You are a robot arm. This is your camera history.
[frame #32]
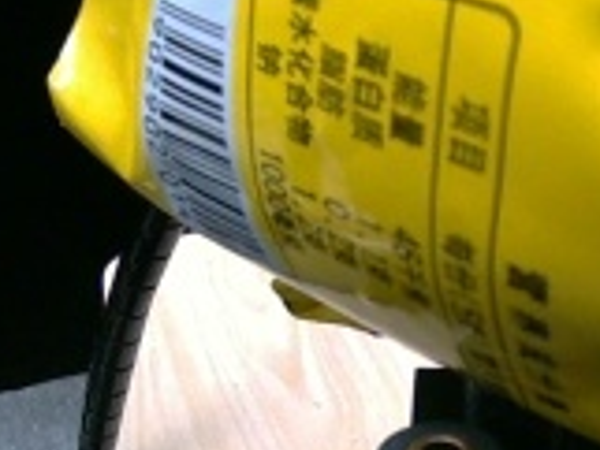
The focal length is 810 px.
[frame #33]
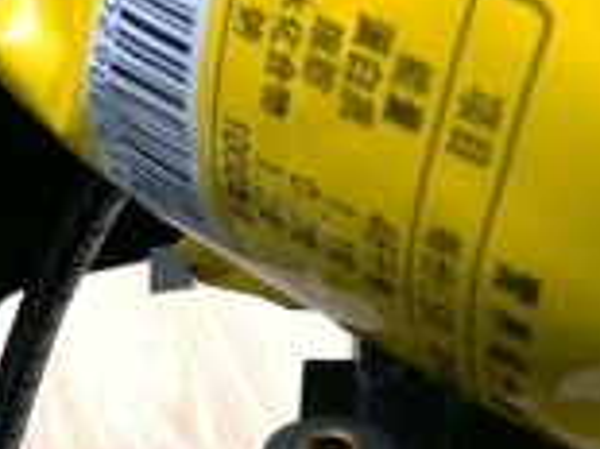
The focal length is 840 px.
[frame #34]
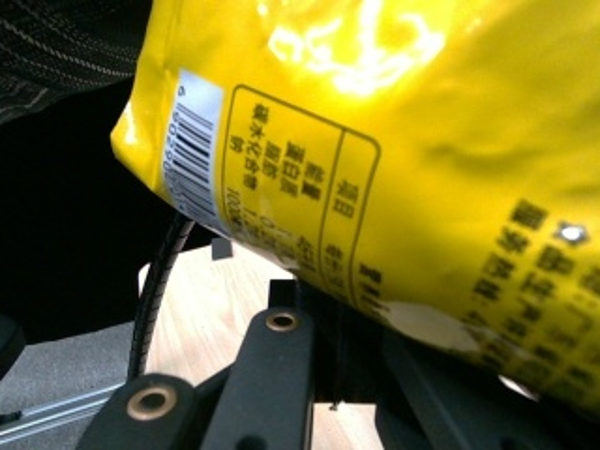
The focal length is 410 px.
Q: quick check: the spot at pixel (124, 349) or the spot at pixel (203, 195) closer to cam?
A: the spot at pixel (203, 195)
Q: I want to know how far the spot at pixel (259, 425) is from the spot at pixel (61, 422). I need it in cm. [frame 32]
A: 117.2 cm
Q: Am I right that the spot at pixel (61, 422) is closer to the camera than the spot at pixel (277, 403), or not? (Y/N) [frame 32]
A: N
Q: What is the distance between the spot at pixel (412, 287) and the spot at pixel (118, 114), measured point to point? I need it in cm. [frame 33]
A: 2.9 cm
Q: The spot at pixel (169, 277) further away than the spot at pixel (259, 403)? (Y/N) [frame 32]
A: Y
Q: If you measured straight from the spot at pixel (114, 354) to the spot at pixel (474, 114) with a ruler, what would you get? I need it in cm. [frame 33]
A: 33.3 cm
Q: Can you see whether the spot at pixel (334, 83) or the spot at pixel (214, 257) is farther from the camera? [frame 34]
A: the spot at pixel (214, 257)
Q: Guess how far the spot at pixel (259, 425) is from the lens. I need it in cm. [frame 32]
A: 29.2 cm
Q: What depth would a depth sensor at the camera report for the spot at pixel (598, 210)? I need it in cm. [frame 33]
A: 5.1 cm
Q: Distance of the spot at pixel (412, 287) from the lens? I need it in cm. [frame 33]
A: 6.2 cm
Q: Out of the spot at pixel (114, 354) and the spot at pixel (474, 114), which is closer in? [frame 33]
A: the spot at pixel (474, 114)
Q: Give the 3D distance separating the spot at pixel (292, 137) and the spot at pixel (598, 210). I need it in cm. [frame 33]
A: 2.3 cm
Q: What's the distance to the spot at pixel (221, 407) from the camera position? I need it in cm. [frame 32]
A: 30.4 cm
